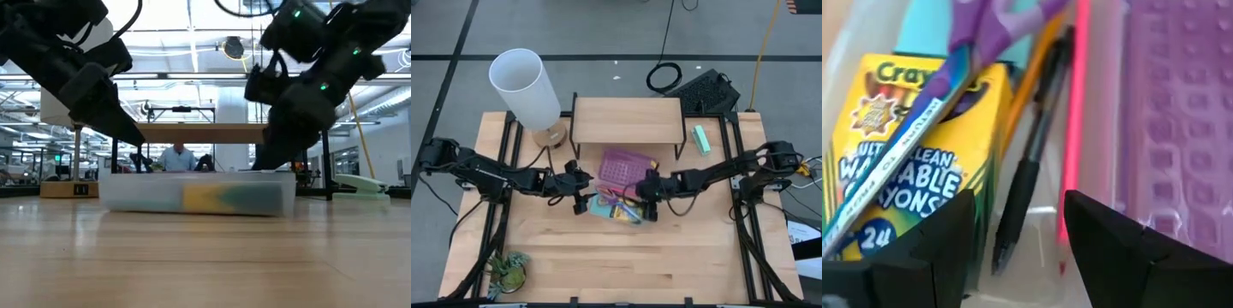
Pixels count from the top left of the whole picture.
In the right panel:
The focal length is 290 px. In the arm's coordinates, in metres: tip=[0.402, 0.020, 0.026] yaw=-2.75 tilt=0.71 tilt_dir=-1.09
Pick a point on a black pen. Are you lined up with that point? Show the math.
Black pen: pixel (1027, 199)
Where the gripper would land if lowered straight down: (1016, 212)
Error right in the image ≈ 0.005 m
Error up in the image ≈ 0.007 m
Image right, in the arm's axes = (cos(yaw), sin(yaw)) = (cos(-2.75), sin(-2.75)) = (-0.924, -0.382)
Image up, in the arm's axes = (-sin(yaw), cos(yaw)) = (0.382, -0.924)
Move = error right × image right + error up × image up = 0.005 × (-0.924, -0.382) + 0.007 × (0.382, -0.924) = (-0.002, -0.008) m
Goal = tip + move = (0.402, 0.020) + (-0.002, -0.008) = (0.400, 0.012) m
Length of the move = √((-0.002)² + (-0.008)²) = 0.008 m
Lined up (within 0.02 m)? 0.008 < 0.02, so yes
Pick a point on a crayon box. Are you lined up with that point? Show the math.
Crayon box: pixel (896, 182)
Where the gripper would land if lowered straight down: (1016, 212)
Error right in the image ≈ -0.048 m
Error up in the image ≈ 0.008 m
Image right, in the arm's axes = (cos(yaw), sin(yaw)) = (cos(-2.75), sin(-2.75)) = (-0.924, -0.382)
Image up, in the arm's axes = (-sin(yaw), cos(yaw)) = (0.382, -0.924)
Move = error right × image right + error up × image up = -0.048 × (-0.924, -0.382) + 0.008 × (0.382, -0.924) = (0.047, 0.011) m
Goal = tip + move = (0.402, 0.020) + (0.047, 0.011) = (0.449, 0.031) m
Length of the move = √(0.047² + 0.011²) = 0.048 m
Lined up (within 0.02 m)? 0.048 ≥ 0.02, so no
